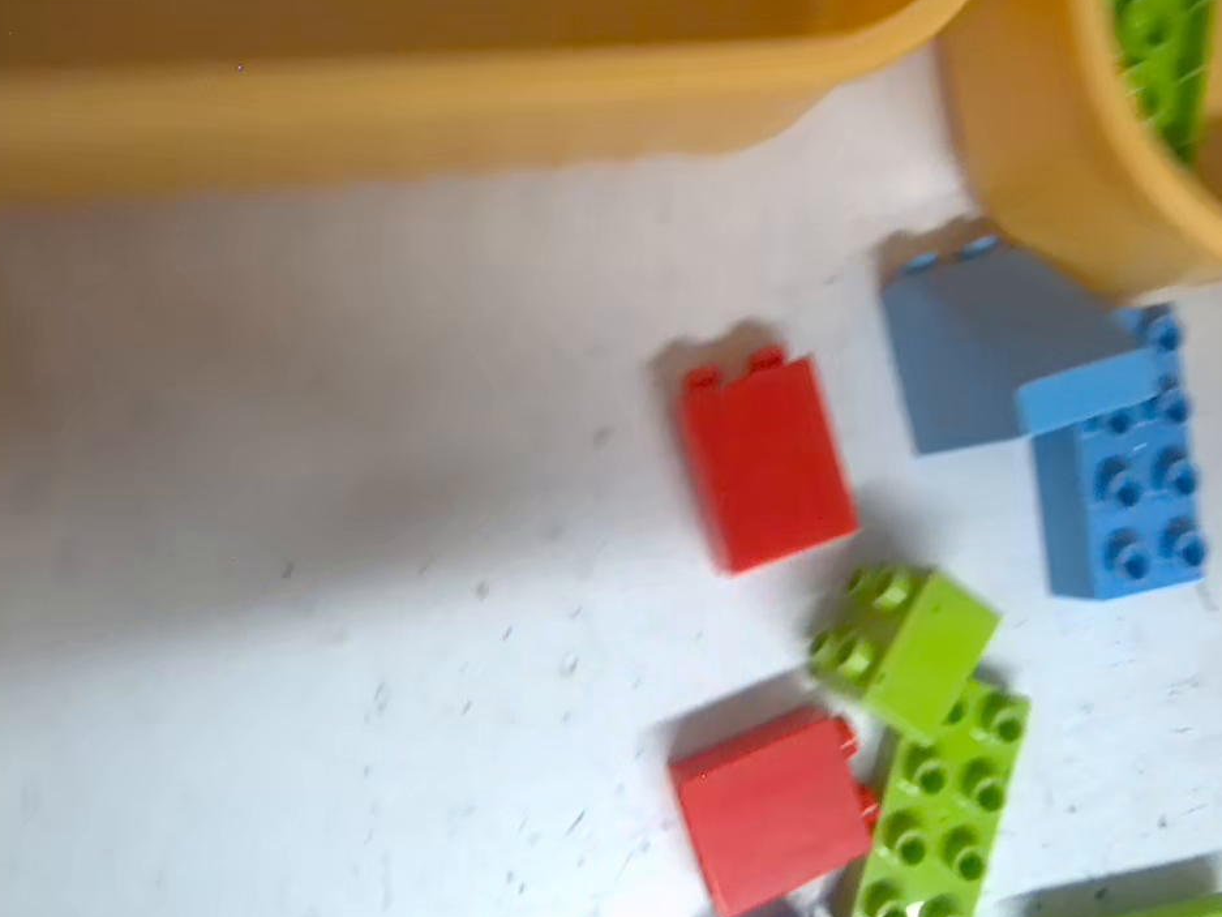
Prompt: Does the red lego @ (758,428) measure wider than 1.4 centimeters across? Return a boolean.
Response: True

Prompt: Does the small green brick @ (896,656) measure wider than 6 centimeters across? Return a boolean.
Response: False

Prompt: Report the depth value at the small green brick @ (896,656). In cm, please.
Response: Around 18.5 centimeters

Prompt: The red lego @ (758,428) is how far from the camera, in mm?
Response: Around 193 millimeters

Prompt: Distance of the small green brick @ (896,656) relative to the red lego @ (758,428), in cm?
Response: Around 5.5 centimeters

